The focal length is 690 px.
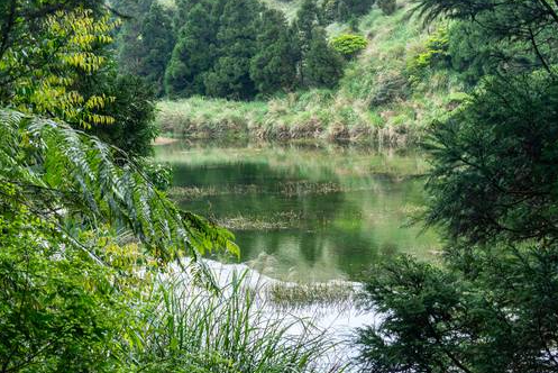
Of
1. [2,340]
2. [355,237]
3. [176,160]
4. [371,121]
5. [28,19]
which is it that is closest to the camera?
[28,19]

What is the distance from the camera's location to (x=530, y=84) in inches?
139

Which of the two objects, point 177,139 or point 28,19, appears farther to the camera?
point 177,139

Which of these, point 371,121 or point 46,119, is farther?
point 371,121

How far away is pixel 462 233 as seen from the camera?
3768mm

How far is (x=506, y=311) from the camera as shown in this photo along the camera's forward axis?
426 cm

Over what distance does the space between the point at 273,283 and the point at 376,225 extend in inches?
136

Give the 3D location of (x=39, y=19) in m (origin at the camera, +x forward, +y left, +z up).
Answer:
(2.17, 0.78, 0.54)

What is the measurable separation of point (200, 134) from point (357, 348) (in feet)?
63.2

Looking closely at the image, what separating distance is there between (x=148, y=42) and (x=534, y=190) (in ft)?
86.7

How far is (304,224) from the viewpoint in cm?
1085

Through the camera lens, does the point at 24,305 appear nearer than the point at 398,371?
Yes

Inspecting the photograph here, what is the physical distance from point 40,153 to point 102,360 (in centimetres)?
181

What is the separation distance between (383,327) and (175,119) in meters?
21.1

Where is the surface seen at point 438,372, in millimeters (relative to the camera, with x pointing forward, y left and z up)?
(3958, -859, -999)

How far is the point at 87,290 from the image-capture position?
3231 millimetres

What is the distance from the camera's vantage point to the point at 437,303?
12.8 ft

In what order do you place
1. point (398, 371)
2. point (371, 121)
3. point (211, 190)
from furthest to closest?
1. point (371, 121)
2. point (211, 190)
3. point (398, 371)

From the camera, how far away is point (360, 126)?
22362 mm

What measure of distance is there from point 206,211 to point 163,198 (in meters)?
7.39

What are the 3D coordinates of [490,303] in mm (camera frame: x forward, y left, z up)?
(3854, -1118, -614)

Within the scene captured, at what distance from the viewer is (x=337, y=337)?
19.7ft

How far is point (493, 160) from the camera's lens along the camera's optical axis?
346cm
